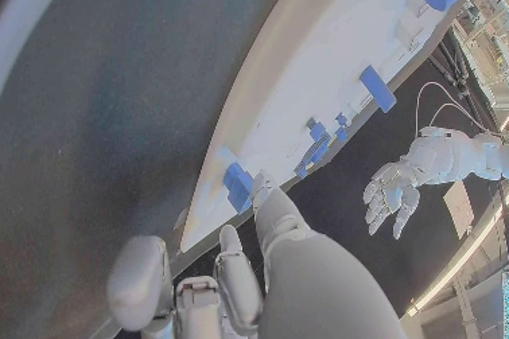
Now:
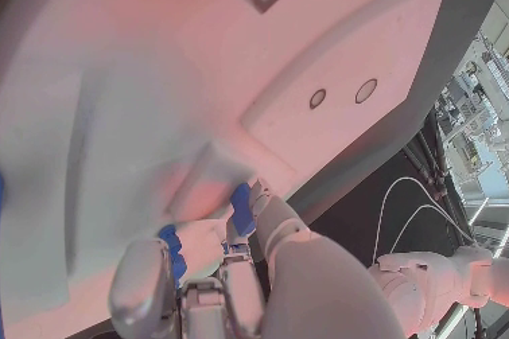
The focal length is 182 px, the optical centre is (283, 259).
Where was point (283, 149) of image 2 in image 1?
[381, 75]
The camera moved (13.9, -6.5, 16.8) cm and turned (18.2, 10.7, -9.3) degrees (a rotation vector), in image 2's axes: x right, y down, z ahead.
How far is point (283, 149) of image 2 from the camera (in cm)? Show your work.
Match in image 1: (381, 75)
Lens distortion: too large to triangulate
Depth by eye ≈ 12.3 cm
